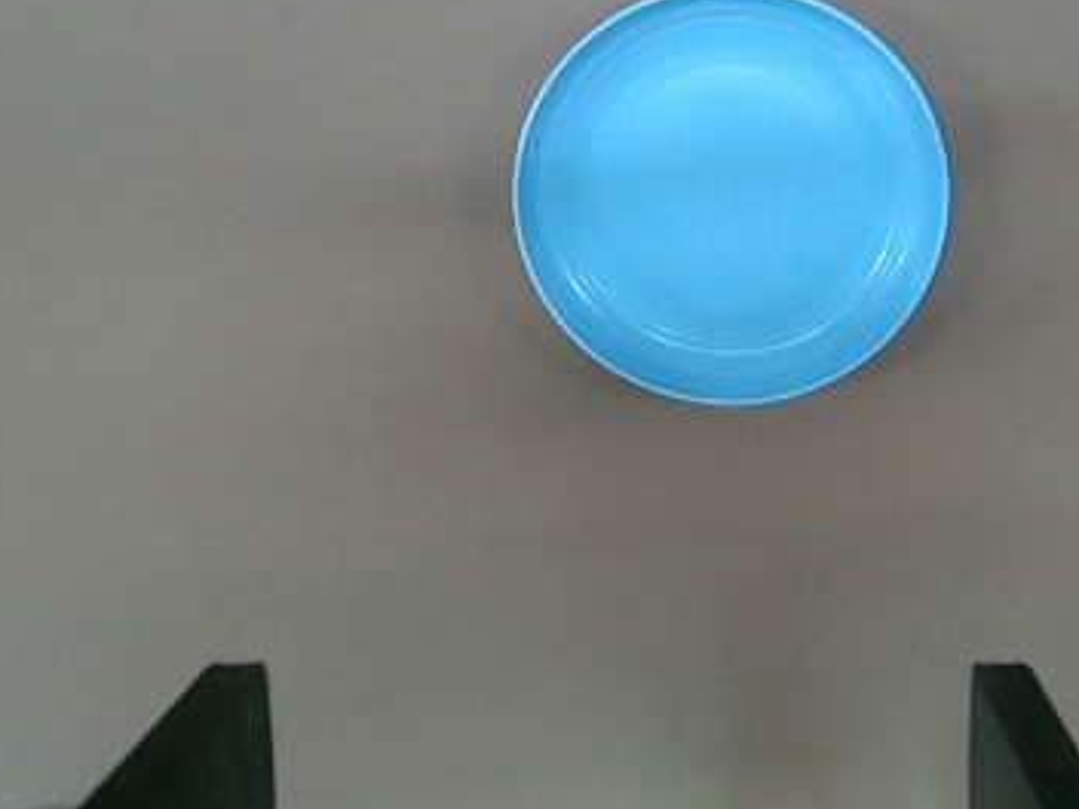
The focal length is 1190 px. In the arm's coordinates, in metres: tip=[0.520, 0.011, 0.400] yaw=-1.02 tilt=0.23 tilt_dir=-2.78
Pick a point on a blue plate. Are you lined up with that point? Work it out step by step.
Blue plate: pixel (734, 167)
Going straight down, the gripper lands at: (713, 105)
Error right in the picture ≈ 0.009 m
Error up in the picture ≈ -0.029 m
Picture right, in the arm's axes = (cos(yaw), sin(yaw)) = (cos(-1.02), sin(-1.02)) = (0.523, -0.852)
Picture up, in the arm's axes = (-sin(yaw), cos(yaw)) = (0.852, 0.523)
Move = error right × picture right + error up × picture up = 0.009 × (0.523, -0.852) + (-0.029) × (0.852, 0.523) = (-0.020, -0.023) m
New position = tip + move = (0.520, 0.011) + (-0.020, -0.023) = (0.500, -0.012) m
Length of the move = √((-0.020)² + (-0.023)²) = 0.030 m
Lined up (within 0.02 m)? 0.030 ≥ 0.02, so no
